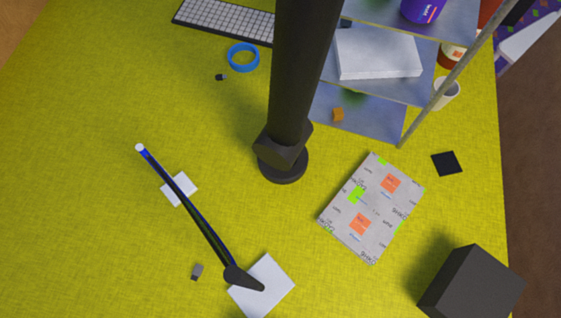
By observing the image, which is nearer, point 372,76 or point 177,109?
point 372,76

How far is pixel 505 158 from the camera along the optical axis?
104.8 centimetres

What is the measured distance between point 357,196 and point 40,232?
0.751m

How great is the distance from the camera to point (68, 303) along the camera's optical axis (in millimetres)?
690

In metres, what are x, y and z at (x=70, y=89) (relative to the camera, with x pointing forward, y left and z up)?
(0.913, 0.598, 0.197)

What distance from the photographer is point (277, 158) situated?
664 millimetres

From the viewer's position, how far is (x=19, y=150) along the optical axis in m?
0.837

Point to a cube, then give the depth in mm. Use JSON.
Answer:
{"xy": [337, 113], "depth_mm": 840}

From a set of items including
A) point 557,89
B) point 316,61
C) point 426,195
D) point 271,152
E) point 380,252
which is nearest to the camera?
point 316,61

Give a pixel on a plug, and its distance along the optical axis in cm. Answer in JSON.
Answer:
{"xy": [197, 271], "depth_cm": 70.5}

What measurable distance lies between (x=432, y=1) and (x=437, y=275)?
55.1cm

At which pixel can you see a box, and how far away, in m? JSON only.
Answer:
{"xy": [375, 54], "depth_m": 0.698}

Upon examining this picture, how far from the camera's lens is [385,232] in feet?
2.382

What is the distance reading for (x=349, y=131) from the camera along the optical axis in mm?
849

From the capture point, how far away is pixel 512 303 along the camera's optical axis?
0.600m

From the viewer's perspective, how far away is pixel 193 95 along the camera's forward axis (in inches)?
35.54

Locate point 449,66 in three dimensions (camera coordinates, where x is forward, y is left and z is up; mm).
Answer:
(924, -492, 267)

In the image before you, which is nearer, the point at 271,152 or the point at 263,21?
the point at 271,152

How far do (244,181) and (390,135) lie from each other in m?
0.403

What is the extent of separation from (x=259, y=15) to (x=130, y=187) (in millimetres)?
638
